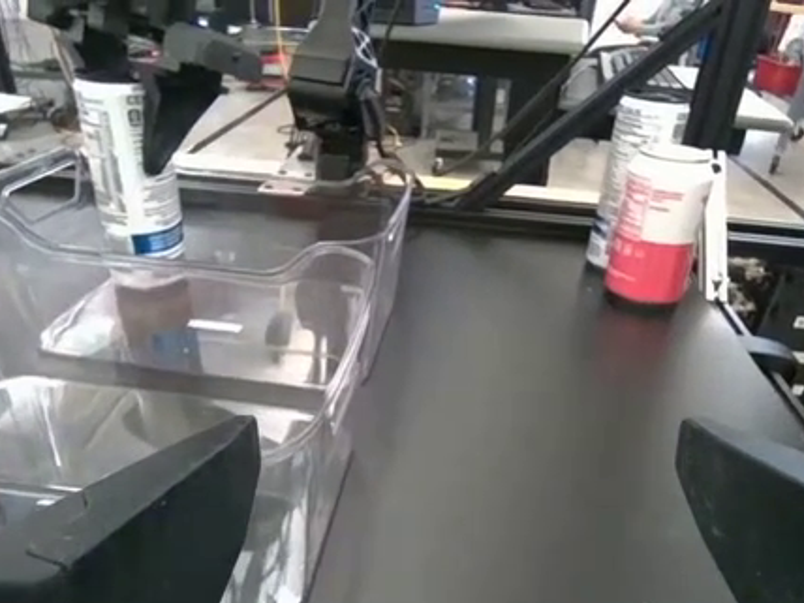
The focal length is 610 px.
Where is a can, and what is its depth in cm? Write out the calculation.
Position in the image: (671, 170)
Opposite edges: (639, 301), (678, 146)
Size in the image = sqrt((678 - 639)^2 + (301 - 146)^2) = 160 px
Real size: about 12.6 cm
Distance = focal length * real size / size in the image = 610 * 12.6 / 160 = 48.0 cm
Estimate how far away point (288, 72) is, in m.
0.56
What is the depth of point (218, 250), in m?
0.56
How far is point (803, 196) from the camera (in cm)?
321.0
